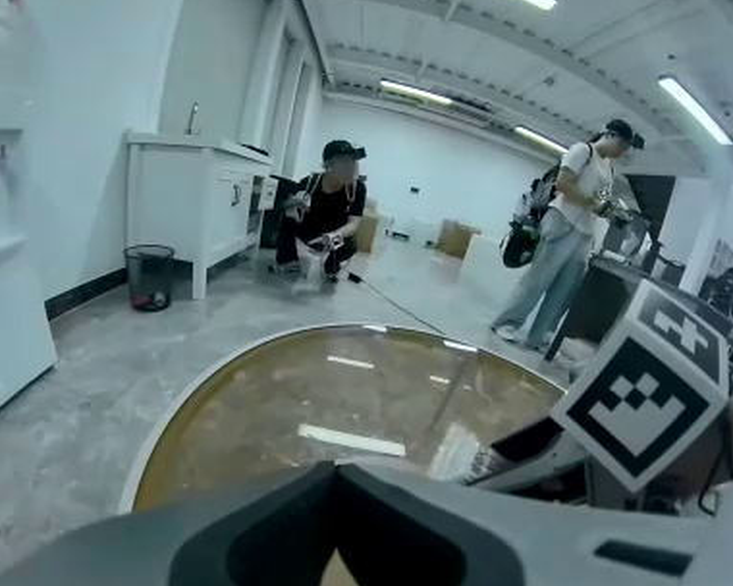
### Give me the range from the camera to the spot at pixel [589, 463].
0.4 feet.

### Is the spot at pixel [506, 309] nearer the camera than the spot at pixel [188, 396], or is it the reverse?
The spot at pixel [188, 396].

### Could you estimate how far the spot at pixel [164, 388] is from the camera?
2.5 feet.

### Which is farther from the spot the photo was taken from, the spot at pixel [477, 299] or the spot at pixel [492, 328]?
The spot at pixel [477, 299].

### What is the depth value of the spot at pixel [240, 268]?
6.6 feet.

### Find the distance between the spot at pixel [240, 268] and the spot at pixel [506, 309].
6.4 feet.

